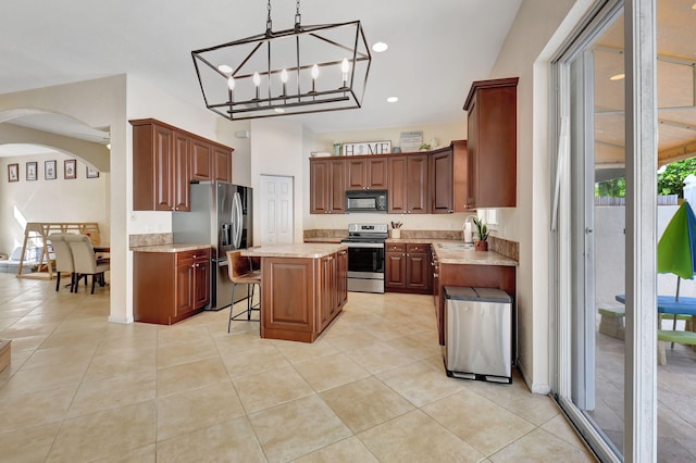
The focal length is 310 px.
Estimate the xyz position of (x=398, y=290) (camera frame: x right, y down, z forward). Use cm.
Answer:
(85, 100, 522)

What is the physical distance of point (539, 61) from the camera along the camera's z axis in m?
2.20

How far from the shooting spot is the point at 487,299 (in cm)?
235

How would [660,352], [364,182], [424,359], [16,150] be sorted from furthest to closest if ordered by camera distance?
[16,150]
[364,182]
[424,359]
[660,352]

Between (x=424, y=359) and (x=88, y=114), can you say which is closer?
(x=424, y=359)

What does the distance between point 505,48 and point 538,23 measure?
3.32 ft

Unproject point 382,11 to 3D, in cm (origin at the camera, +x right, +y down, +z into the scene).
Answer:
(29, -188, 265)

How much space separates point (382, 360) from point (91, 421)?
206 centimetres

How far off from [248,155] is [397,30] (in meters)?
3.35

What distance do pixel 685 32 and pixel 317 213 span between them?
17.0 ft

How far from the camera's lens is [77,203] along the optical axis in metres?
7.62

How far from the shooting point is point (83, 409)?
2.03 meters

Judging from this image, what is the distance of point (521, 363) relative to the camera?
2492mm

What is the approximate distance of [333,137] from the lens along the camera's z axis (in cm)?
627

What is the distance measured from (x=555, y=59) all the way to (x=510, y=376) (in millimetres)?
2298

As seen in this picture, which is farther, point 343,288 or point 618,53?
point 343,288

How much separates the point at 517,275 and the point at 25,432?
11.5ft

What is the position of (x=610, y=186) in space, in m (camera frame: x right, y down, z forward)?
(1.39, -0.24, 1.65)

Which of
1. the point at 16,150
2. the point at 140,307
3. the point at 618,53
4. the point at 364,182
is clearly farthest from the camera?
the point at 16,150

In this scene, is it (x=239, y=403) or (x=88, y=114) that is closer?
(x=239, y=403)

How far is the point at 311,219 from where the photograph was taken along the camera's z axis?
620cm

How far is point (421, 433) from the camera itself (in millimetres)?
1794

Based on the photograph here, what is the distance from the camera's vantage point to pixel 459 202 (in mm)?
4684
